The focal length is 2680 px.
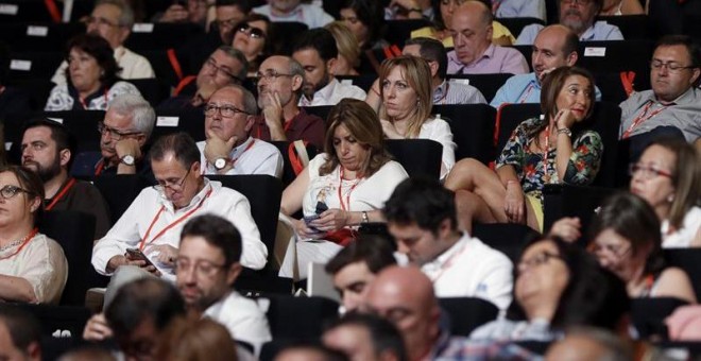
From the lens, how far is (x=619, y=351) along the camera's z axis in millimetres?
6291

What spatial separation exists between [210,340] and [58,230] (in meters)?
3.34

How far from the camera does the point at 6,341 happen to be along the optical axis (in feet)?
26.0

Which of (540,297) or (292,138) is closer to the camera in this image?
(540,297)

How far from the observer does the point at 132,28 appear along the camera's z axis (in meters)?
15.5

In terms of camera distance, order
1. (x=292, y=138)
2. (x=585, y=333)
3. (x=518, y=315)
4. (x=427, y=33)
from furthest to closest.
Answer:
1. (x=427, y=33)
2. (x=292, y=138)
3. (x=518, y=315)
4. (x=585, y=333)

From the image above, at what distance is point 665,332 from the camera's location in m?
7.44

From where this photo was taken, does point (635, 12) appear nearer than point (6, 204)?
No

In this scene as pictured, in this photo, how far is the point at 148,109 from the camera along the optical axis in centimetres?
1219

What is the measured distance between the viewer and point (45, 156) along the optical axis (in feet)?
37.3

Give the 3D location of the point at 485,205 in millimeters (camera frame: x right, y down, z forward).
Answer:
(530, 98, 10478)

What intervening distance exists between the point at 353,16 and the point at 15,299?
4.76 metres

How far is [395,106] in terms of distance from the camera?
11.4 m

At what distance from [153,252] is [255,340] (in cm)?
210

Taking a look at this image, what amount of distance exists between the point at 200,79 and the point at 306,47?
2.28ft

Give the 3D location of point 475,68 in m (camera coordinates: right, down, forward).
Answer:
(0.62, -0.56, 13.29)

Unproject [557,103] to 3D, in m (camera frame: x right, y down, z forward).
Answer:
(0.83, -0.31, 10.80)

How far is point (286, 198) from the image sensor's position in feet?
36.1

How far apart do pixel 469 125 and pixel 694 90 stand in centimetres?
97

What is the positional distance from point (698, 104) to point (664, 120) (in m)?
0.18

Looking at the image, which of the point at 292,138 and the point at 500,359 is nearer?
the point at 500,359

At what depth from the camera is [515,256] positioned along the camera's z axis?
337 inches

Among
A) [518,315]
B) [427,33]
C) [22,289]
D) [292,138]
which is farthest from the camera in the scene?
[427,33]
